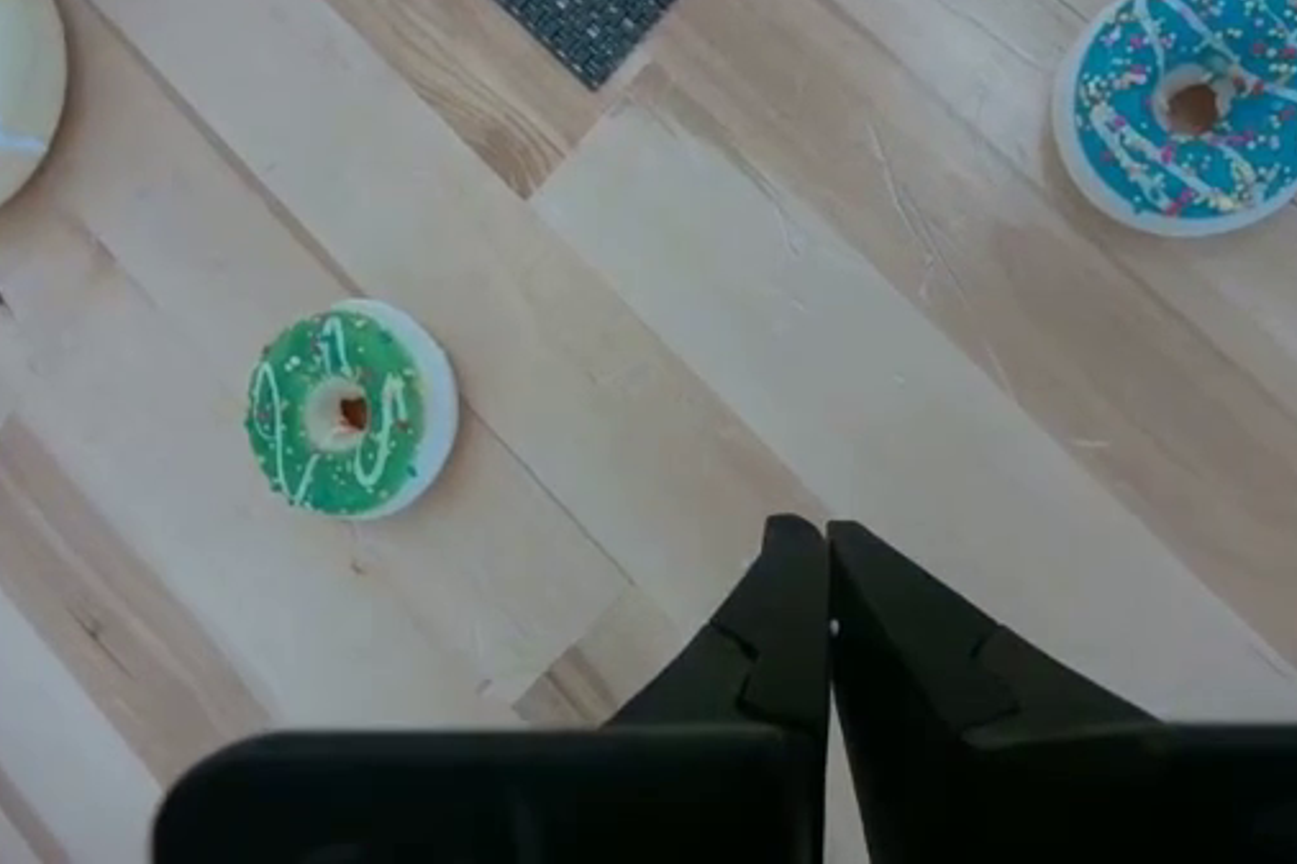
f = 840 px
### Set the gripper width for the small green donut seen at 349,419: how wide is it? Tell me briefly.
Approximately 1.8 inches.

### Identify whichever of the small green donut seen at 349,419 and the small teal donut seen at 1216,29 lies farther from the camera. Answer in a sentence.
My answer is the small green donut.

